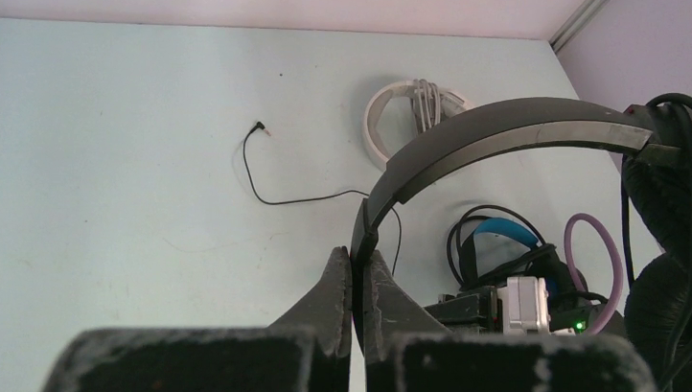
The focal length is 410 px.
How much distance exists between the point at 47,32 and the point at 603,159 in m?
1.023

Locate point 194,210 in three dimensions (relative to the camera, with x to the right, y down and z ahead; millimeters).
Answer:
(-207, 20, 573)

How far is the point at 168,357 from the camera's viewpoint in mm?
34

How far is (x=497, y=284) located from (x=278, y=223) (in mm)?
333

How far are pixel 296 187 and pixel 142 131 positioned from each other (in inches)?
9.15

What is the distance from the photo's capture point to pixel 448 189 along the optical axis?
70.2 cm

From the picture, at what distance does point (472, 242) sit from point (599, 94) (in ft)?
1.862

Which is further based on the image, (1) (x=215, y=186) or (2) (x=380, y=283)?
(1) (x=215, y=186)

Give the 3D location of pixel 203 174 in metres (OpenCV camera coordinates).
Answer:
(-0.202, -0.030, 0.599)

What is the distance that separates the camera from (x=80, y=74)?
619 millimetres

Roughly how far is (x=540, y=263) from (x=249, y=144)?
19.08 inches

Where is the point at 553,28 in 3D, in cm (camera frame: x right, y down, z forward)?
(48.7, -39.3, 94.7)

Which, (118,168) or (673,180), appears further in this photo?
(118,168)

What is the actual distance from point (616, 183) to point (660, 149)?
870 mm

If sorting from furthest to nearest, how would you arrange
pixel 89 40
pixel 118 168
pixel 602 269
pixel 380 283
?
pixel 602 269
pixel 89 40
pixel 118 168
pixel 380 283

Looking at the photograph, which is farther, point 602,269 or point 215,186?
point 602,269

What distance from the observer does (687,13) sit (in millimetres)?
731

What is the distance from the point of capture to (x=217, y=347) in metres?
0.034

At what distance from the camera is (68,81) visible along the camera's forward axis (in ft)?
1.994

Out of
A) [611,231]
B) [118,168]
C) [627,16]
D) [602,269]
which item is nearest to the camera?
[118,168]

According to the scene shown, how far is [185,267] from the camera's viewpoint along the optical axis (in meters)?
0.537

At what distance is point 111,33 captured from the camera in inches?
26.09

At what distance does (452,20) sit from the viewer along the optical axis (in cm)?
84.8
